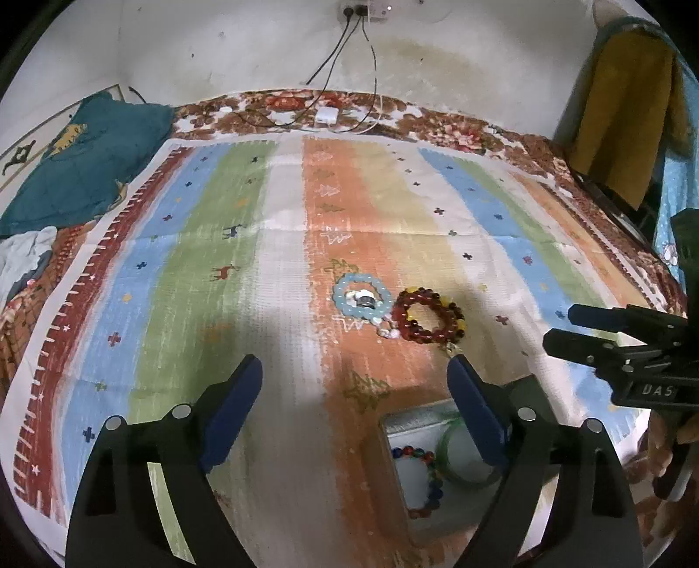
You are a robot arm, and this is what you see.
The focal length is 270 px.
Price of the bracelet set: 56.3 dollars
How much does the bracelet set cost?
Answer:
The bracelet set costs 56.3 dollars.
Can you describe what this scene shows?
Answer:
A bed or similar flat surface is covered with a striped cloth in blue, green, white and orange, with beaded bracelets lying in the middle. In front is an open container holding more bracelets, and dark gripper jaws reach in from the bottom edge. A dark pillow or cushion lies at the left, and cables hang from an outlet on the wall behind.
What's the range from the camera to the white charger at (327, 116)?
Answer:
In camera coordinates, the white charger at (327, 116) has a depth of 0.732 m.
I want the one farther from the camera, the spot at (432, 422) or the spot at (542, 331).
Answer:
In this photo, of the spot at (432, 422) and the spot at (542, 331), the more distant one is the spot at (542, 331).
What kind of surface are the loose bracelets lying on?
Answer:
A colorful striped cloth.
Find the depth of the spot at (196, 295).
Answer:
The estimated depth of the spot at (196, 295) from the camera is 0.261 m.
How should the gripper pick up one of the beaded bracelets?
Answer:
Pinch the beads gently and lift slowly so the string isn't overstretched or snapped.
